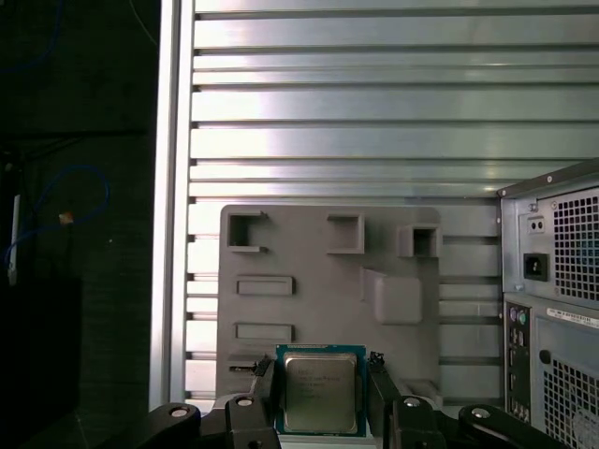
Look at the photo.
Depth check: is the slatted table at (328,139) in front of the cpu at (321,395) from the camera's point of view? Reply YES or NO.
=> NO.
Please tell me the depth of the grey fixture tray at (328,290) as seen from the camera. Reply in plain English.
=> Its depth is about 36.8 centimetres.
Distance of the spot at pixel (223,193) from the lens? Reply in plain English.
=> 38.8 centimetres or so.
Based on this photo, what's the distance between the grey fixture tray at (328,290) and the cpu at (321,395)? Reply in plain English.
=> Somewhere around 21.5 centimetres.
So how far away from us is the spot at pixel (103,184) in this picture? Reply in plain English.
=> Around 128.5 centimetres.
I'd like the distance from the camera to the spot at pixel (180,86). Reply in plain English.
=> Roughly 39.4 centimetres from the viewpoint.
i need the depth for the spot at pixel (108,132)
Reply in plain English.
=> Approximately 128.4 centimetres.
